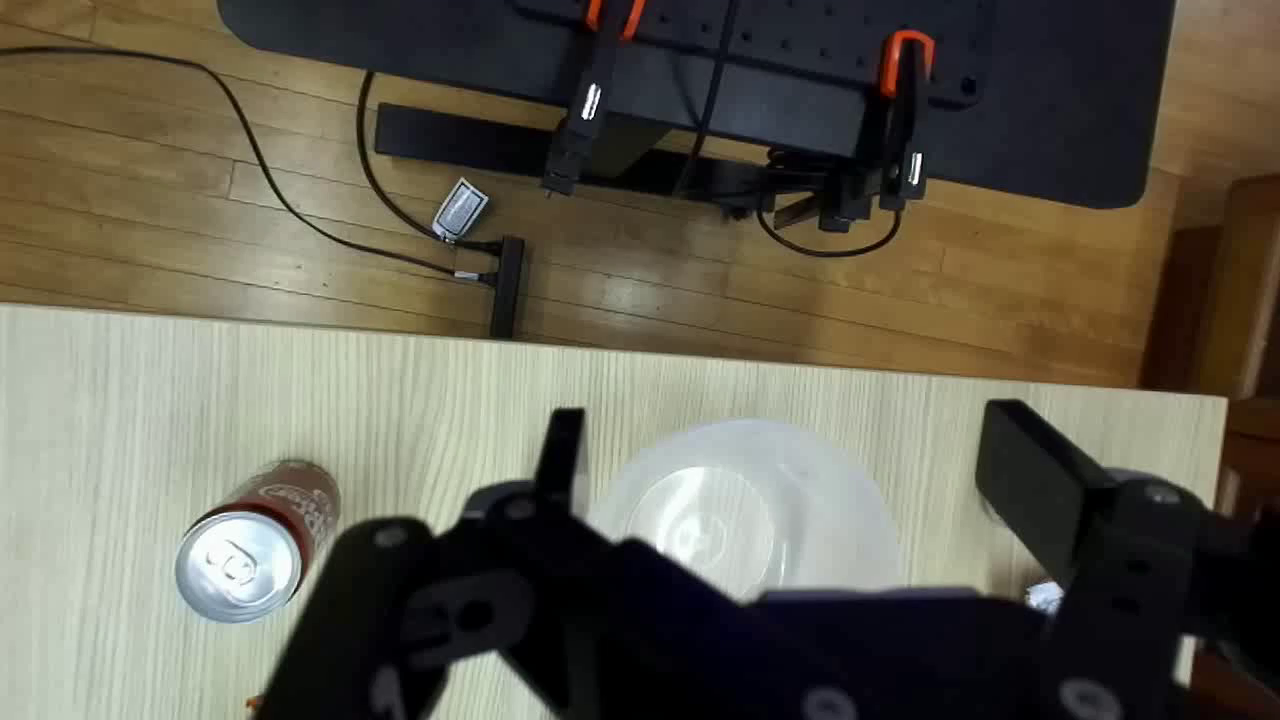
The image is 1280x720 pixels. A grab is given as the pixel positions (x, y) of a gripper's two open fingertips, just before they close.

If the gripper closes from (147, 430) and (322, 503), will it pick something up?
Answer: No

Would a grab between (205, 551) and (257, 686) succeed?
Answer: No

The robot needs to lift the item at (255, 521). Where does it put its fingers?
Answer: [[190, 498], [323, 587]]

